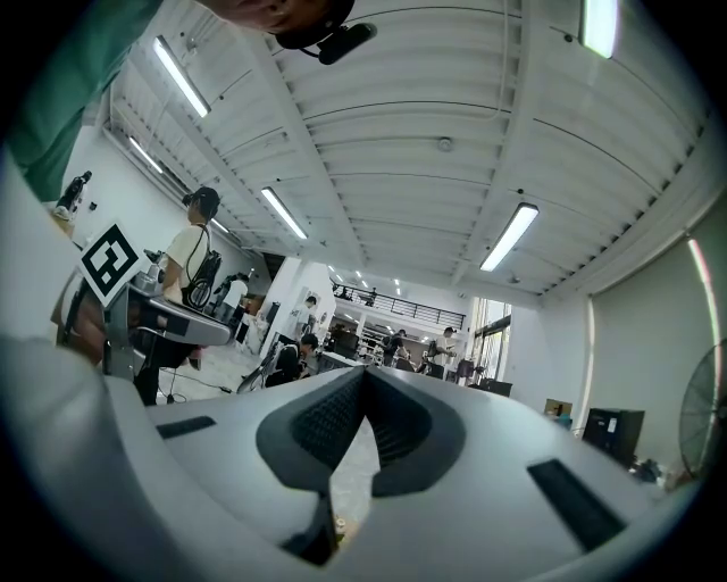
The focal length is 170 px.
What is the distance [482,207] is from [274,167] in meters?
2.785

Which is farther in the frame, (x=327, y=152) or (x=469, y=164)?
(x=327, y=152)

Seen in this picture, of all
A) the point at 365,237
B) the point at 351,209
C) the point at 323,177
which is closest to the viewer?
the point at 323,177

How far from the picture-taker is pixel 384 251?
131.47 inches

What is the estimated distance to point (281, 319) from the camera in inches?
144.54

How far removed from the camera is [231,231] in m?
4.294

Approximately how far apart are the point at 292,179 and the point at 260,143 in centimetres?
67.0

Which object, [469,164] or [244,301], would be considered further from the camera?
[244,301]

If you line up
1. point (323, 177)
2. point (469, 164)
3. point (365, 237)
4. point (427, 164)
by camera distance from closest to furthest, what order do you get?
point (469, 164), point (427, 164), point (323, 177), point (365, 237)

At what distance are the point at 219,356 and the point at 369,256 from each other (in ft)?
11.593

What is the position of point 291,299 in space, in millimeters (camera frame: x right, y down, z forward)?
(-1839, 375, 3894)

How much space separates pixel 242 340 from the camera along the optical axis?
3172mm

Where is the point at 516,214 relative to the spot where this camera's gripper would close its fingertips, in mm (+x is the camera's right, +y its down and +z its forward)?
(1338, -678, 1086)

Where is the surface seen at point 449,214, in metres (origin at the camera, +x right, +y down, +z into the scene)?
(1.009, -0.866, 1.933)

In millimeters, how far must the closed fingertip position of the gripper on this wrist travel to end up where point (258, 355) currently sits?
4478

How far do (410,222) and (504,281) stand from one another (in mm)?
2198

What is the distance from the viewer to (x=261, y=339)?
3517 mm

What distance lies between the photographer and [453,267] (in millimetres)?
2986

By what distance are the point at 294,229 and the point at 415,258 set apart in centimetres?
227.7

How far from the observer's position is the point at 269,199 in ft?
7.294

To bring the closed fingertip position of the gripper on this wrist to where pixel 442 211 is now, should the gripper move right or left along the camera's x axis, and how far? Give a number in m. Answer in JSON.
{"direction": "right", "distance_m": 0.932}

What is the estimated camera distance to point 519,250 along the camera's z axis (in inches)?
76.72

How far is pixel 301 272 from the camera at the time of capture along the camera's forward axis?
410.5 centimetres

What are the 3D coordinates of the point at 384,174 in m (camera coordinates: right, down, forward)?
(0.184, -1.231, 1.735)

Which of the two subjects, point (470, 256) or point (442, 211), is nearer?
point (442, 211)

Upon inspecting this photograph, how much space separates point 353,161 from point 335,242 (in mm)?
2073

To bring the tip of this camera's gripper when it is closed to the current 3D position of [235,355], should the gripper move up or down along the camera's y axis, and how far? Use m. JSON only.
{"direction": "down", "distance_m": 1.368}
